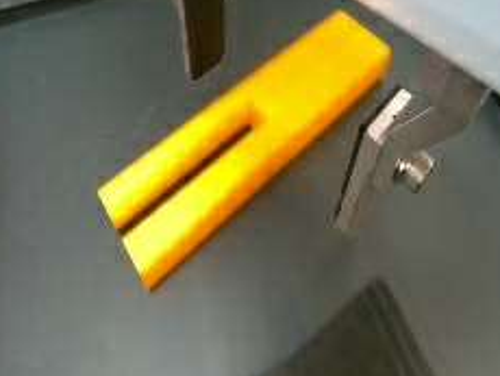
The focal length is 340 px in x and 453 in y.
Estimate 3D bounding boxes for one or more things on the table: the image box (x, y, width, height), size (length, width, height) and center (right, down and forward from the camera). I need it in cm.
1. yellow slotted block: [98, 11, 293, 278]; [14.6, 3.9, 1.6]; [0.6, -2.0, 16.3] cm

